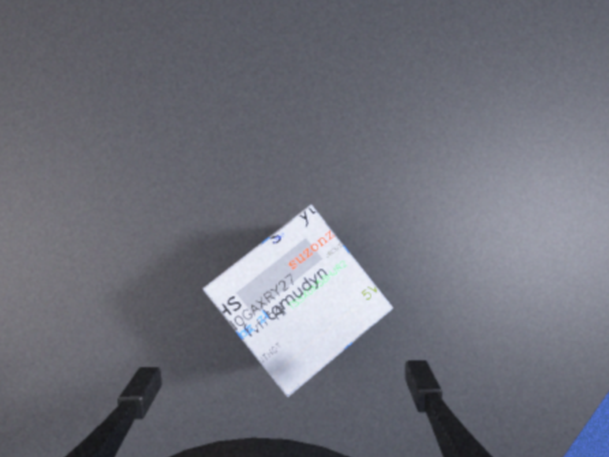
Query: what depth is the box near <298, 299> at
Answer in cm.
Result: 20.8
Query: Which is nearer in depth, the point at <195, 142> or the point at <352, 288>?
Result: point at <352, 288>
Query: Check whether the distance from the camera to the point at <204, 199> is below 20 centimetres.
Result: no
Query: At what distance from the camera does the point at <529, 307> appear in cm?
Result: 30.4
